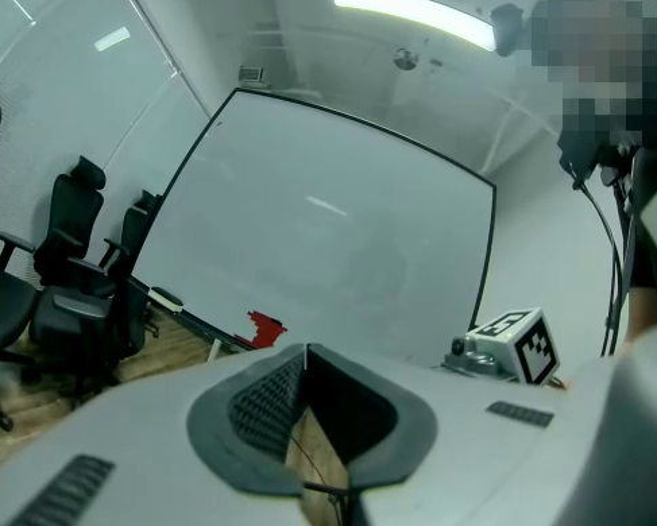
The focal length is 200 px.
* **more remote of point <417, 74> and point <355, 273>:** point <417, 74>
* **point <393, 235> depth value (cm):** 56.2
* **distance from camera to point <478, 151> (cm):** 200.3
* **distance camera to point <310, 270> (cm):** 53.6
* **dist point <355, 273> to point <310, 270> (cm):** 11.9
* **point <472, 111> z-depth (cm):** 160.5
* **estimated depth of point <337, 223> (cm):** 54.9
